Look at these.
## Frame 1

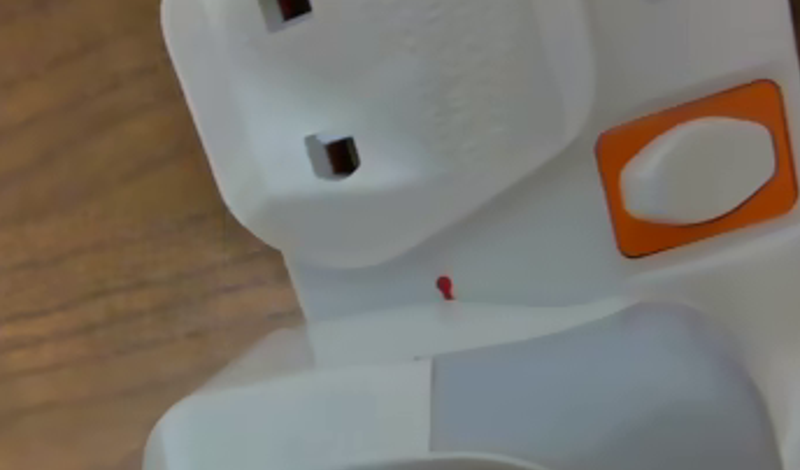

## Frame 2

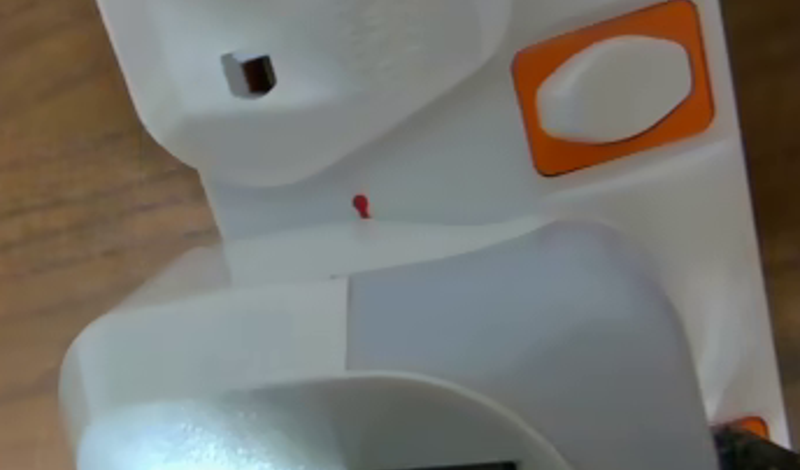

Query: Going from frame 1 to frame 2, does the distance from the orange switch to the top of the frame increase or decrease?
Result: decrease
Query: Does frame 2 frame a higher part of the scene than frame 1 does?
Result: no
